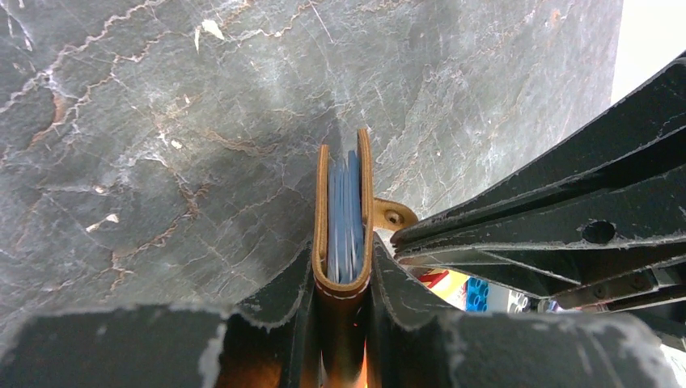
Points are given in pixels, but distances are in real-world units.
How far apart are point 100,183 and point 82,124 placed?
0.02 meters

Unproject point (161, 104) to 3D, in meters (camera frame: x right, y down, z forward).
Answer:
(-0.062, -0.030, 0.115)

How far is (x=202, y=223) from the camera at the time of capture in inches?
5.25

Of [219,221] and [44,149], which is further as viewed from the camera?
[219,221]

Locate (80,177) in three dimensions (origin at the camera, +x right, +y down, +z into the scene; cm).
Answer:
(-8.1, -0.5, 10.4)

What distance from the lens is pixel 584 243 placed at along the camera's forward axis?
11.8 centimetres

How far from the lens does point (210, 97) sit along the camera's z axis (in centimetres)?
12.6

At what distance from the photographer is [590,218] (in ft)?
0.39

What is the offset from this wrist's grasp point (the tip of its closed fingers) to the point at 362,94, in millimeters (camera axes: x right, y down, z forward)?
(9, -69, 27)

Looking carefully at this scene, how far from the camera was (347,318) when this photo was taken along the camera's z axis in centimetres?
9.6

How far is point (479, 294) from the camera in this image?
11.09 inches

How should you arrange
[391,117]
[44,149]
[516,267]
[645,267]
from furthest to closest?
[391,117], [516,267], [645,267], [44,149]

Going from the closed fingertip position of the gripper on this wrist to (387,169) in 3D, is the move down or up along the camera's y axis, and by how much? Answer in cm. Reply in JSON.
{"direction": "up", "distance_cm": 3.3}

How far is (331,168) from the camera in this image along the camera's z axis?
0.404 ft

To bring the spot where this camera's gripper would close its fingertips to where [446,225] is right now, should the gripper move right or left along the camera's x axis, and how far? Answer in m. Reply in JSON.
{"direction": "right", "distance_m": 0.044}

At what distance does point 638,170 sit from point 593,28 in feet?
1.31

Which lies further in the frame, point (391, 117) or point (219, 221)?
point (391, 117)

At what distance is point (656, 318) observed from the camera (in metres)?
0.35

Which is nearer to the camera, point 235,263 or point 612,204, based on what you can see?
point 612,204

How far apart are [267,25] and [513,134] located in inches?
9.91

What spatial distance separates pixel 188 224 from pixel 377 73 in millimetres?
116

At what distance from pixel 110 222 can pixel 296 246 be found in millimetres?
78

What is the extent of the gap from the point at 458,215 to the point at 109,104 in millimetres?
132

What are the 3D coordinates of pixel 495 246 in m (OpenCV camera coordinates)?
(0.058, 0.021, 0.138)

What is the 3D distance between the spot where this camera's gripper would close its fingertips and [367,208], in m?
0.05

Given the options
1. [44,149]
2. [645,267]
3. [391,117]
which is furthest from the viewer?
[391,117]

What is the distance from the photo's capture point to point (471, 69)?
9.52 inches
